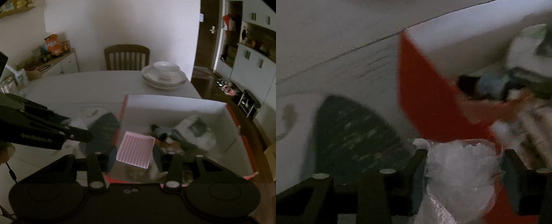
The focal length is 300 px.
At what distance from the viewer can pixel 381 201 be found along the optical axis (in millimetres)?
86

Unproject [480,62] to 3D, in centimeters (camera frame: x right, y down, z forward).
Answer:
(8.6, -6.4, 38.3)

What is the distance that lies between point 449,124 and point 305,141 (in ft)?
0.540

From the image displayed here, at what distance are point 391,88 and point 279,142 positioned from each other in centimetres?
15.0

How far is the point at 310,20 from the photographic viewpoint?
44.1 cm

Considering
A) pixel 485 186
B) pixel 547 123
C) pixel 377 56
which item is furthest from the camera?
pixel 377 56

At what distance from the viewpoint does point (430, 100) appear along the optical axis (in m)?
0.278

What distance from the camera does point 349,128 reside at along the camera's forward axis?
335 millimetres

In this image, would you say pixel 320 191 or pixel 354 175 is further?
pixel 354 175

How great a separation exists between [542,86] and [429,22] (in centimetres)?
16.4

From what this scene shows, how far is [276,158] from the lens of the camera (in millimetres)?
307

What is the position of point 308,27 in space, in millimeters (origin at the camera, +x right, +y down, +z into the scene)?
(-166, -124, 433)

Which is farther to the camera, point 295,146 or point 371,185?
point 295,146

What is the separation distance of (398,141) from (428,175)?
189 mm

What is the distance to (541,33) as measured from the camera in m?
0.344

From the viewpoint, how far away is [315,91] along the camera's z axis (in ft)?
1.194

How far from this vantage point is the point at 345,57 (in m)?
0.399

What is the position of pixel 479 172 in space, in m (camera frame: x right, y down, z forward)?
(0.030, 0.029, 0.138)

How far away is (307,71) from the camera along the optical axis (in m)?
0.381

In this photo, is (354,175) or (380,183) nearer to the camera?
(380,183)

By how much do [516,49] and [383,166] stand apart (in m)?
0.213

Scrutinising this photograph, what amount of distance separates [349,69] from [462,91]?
0.147 m

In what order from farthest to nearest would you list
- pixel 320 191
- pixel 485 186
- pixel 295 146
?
pixel 295 146 > pixel 485 186 > pixel 320 191
